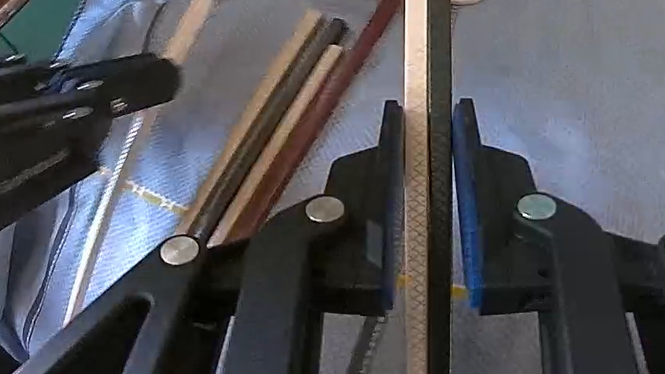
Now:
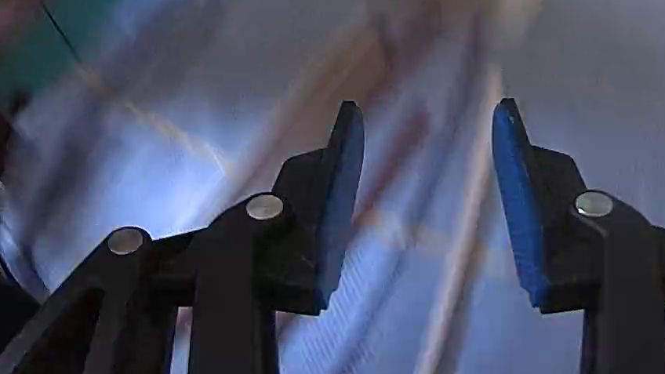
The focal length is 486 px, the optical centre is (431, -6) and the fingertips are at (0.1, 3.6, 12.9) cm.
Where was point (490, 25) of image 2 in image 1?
[457, 6]
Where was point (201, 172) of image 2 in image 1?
[155, 221]
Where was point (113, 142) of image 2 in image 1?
[68, 202]
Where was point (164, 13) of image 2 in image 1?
[108, 53]
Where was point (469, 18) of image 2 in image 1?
[430, 3]
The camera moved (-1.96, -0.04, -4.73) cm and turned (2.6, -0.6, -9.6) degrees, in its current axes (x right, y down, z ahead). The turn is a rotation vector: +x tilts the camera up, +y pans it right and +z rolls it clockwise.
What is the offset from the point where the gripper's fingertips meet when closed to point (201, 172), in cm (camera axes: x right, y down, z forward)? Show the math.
Same point in image 1: (155, 221)
Lens distortion: too large to triangulate
Depth ~ 22.3 cm
Right of the camera ~ -12.1 cm
Down from the camera ~ 9.4 cm
From the fingertips = (right, down, depth) - fingertips = (-12.1, 9.4, 22.3) - (0.1, 3.6, 12.9) = (-12.2, 5.8, 9.4) cm
Would closing now pinch that exact spot? no
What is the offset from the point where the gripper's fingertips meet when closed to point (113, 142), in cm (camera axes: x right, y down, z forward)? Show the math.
Same point in image 1: (68, 202)
Lens distortion: too large to triangulate
Depth ~ 23.2 cm
Right of the camera ~ -18.9 cm
Down from the camera ~ 8.8 cm
From the fingertips = (right, down, depth) - fingertips = (-18.9, 8.8, 23.2) - (0.1, 3.6, 12.9) = (-19.0, 5.2, 10.3) cm
Would closing now pinch that exact spot? no
